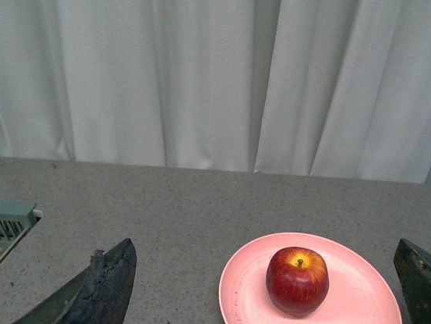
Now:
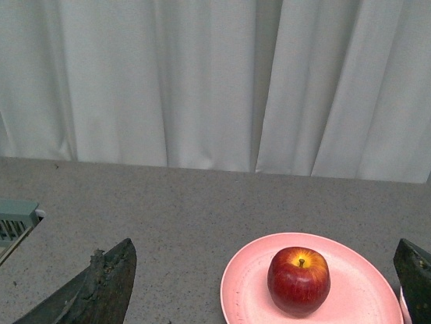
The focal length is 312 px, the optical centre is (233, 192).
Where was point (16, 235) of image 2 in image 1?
[14, 235]
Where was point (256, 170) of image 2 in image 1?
[255, 170]
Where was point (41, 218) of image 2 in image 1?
[39, 218]
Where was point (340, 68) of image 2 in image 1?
[339, 67]
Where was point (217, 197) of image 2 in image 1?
[215, 197]
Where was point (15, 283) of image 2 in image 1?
[12, 283]
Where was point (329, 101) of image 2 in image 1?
[327, 100]
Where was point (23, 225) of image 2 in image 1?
[21, 225]
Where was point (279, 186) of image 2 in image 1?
[278, 186]
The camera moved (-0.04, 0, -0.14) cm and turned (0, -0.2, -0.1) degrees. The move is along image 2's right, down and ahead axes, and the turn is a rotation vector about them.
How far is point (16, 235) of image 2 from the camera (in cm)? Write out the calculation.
Match in image 1: (14, 235)
Lens distortion: small
With the camera's turn undone = (14, 235) rotated by (0, 0.2, 0.1) degrees = (16, 235)
Shift in x = 16 - 16 = 0 px, too small to triangulate
Estimated depth: about 57.2 cm
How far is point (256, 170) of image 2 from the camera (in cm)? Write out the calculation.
Match in image 1: (255, 170)
Lens distortion: small
With the camera's turn undone = (255, 170) rotated by (0, 0.2, 0.1) degrees = (256, 170)
Shift in x = 256 - 256 = 0 px, too small to triangulate
Estimated depth: about 70.3 cm
